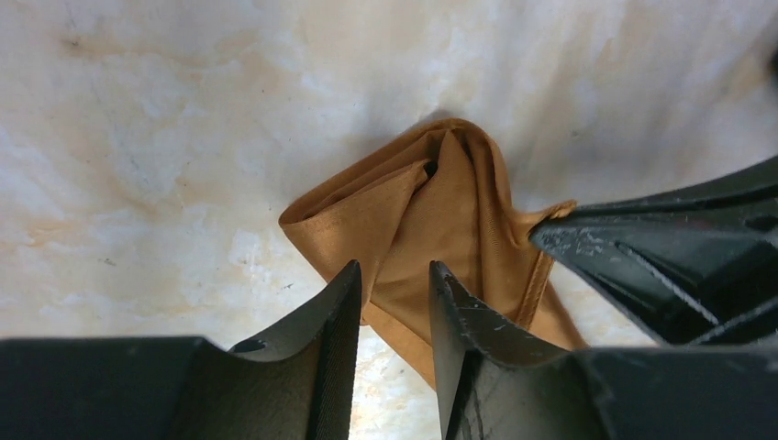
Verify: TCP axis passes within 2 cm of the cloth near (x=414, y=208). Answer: Yes.
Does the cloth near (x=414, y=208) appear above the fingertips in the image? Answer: Yes.
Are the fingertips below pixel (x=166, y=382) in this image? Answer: No.
